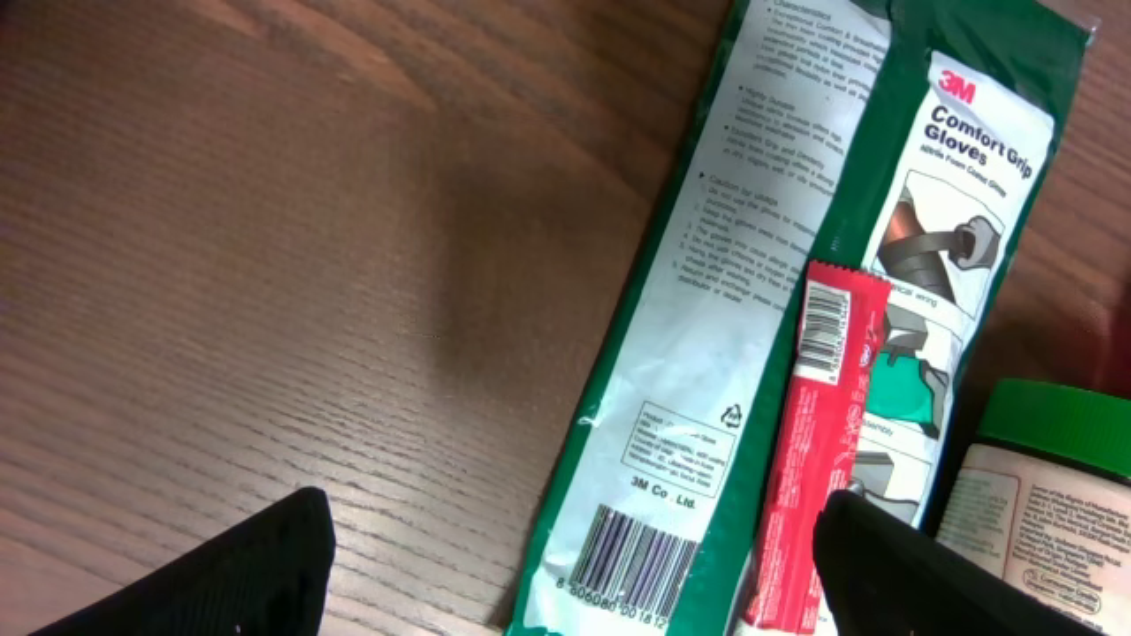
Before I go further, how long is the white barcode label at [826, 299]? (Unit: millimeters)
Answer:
32
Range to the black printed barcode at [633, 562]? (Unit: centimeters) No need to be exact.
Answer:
19
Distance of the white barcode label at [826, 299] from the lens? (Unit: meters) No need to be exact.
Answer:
0.19
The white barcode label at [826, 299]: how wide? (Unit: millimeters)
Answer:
15
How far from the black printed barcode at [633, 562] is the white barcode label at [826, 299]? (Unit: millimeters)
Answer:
110
